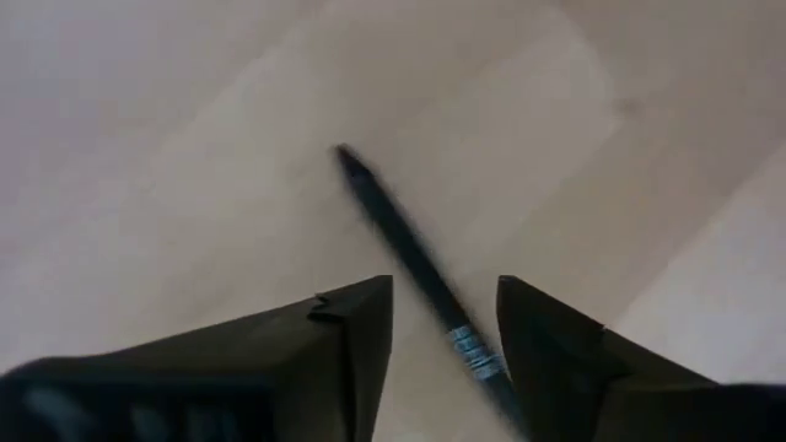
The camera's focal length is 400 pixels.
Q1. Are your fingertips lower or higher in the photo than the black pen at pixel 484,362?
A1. higher

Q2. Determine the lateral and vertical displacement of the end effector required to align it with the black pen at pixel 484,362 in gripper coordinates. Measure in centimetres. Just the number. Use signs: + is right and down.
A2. +1.8, +3.1

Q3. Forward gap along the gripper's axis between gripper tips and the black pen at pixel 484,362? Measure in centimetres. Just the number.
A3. 1.0

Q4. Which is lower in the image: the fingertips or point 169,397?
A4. point 169,397

